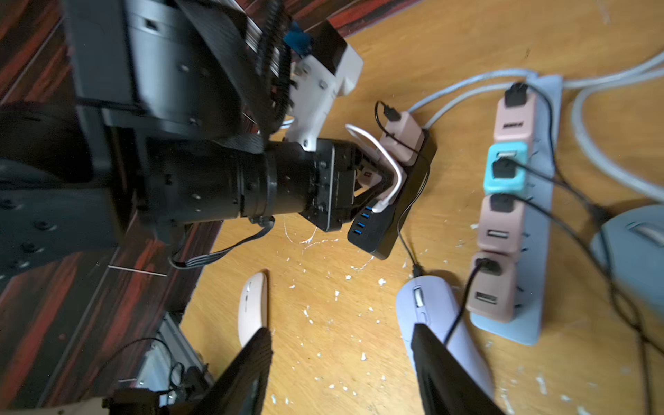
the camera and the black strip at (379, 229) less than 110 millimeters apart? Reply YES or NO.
NO

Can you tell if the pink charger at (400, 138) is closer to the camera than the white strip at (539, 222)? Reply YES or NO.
NO

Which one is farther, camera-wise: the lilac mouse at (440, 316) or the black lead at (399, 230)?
the black lead

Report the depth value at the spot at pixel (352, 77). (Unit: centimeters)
~19.4 centimeters

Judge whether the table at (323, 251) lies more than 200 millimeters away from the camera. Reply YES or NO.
YES

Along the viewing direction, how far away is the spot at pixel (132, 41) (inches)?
~4.1 inches

